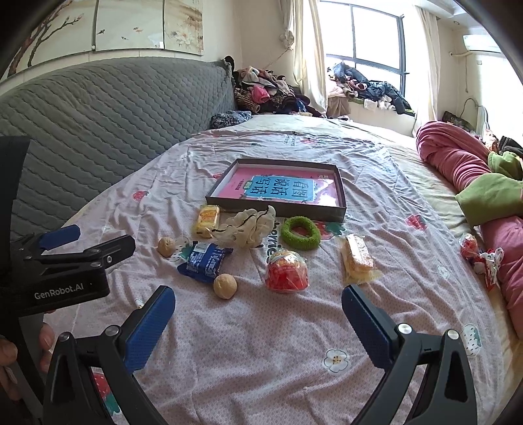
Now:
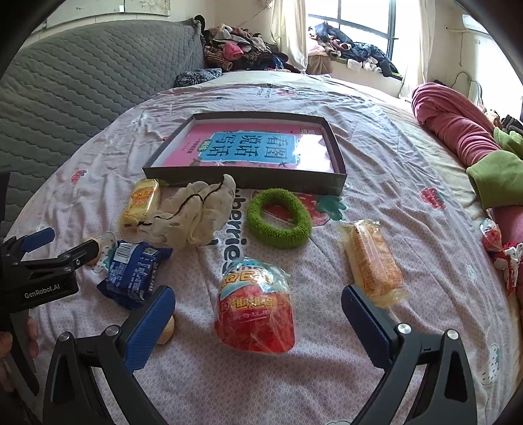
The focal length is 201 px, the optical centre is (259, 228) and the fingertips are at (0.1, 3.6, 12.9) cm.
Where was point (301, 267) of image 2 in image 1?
[313, 259]
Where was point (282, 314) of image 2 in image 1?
[302, 271]
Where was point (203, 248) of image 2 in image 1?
[253, 249]
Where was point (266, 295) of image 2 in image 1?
[294, 261]
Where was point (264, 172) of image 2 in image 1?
[291, 206]
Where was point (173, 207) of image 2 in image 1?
[235, 222]
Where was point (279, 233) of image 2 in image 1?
[300, 240]
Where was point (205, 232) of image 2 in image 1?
[257, 238]
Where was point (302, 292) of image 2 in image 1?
[313, 271]
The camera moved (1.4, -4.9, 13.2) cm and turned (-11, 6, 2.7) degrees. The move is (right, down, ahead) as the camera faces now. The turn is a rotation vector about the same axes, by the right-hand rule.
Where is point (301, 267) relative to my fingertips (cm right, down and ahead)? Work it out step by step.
In image 1: (313, 259)
Lens distortion: small
Corrected for the turn = (313, 259) rotated by (11, -6, -2.7) degrees = (291, 218)
Parallax in y = 218 − 267 = -49 px
Pixels from centre = 218 − 228 = -10 px
Depth = (focal length × move down − pixels from centre × move ahead) / parallax = (201 × (-4.9) − (-10) × 13.2) / (-49) = (-984.9 − (-132)) / (-49) = -852.9 / (-49) = 17.4 cm
Right of the camera = (x − centre x) × depth / focal length = (301 − 259) × 17.4 / 201 = 3.6 cm
Down from the camera = (y − centre y) × depth / focal length = (267 − 228) × 17.4 / 201 = 3.4 cm
Offset = (right, down, depth) − fingertips = (3.6, 3.4, 17.4) − (0.1, 3.6, 12.9) = (3.5, -0.2, 4.5) cm
Between the fingers? no
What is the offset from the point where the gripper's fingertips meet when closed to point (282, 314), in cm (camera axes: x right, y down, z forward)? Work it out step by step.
In image 1: (302, 271)
Lens distortion: small
Corrected for the turn = (302, 271) rotated by (11, -6, -2.7) degrees = (281, 230)
Parallax in y = 230 − 314 = -84 px
Pixels from centre = 230 − 228 = 2 px
Depth = (focal length × move down − pixels from centre × move ahead) / parallax = (201 × (-4.9) − 2 × 13.2) / (-84) = (-984.9 − 26.4) / (-84) = -1011.3 / (-84) = 12.0 cm
Right of the camera ≈ 1.5 cm
Down from the camera ≈ 5.5 cm
Offset = (right, down, depth) − fingertips = (1.5, 5.5, 12.0) − (0.1, 3.6, 12.9) = (1.4, 1.9, -0.9) cm
Between the fingers? maybe
